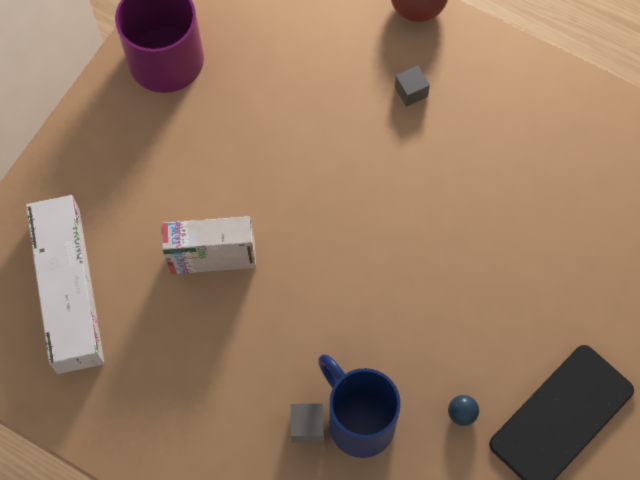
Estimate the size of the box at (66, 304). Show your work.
Real span: about 18.0 cm
Opposite edges: (50, 199), (77, 369)
Span in the image = sqrt((77 - 50)^2 + (369 - 199)^2) = 172 px
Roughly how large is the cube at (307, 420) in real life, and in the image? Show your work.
Real span: about 3.7 cm
Opposite edges: (307, 404), (307, 442)
Span in the image = 442 - 404 = 38 px
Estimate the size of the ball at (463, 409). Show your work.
Real span: about 2.9 cm
Opposite edges: (463, 395), (463, 425)
Span in the image = 425 - 395 = 30 px
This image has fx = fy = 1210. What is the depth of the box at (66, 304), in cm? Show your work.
Depth = focal length * real span / span in the image = 1210 * 18.0 / 172 = 126.6 cm
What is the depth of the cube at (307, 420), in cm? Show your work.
Depth = focal length * real span / span in the image = 1210 * 3.7 / 38 = 117.8 cm
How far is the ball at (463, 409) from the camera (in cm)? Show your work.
Depth = focal length * real span / span in the image = 1210 * 2.9 / 30 = 117.0 cm
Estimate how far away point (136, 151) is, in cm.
132.2
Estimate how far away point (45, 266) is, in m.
1.229
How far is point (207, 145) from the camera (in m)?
1.324
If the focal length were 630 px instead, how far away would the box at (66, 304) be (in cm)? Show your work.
Depth = focal length * real span / span in the image = 630 * 18.0 / 172 = 65.9 cm
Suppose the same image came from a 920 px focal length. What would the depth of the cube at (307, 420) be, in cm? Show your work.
Depth = focal length * real span / span in the image = 920 * 3.7 / 38 = 89.6 cm
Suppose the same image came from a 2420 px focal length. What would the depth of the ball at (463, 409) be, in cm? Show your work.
Depth = focal length * real span / span in the image = 2420 * 2.9 / 30 = 233.9 cm
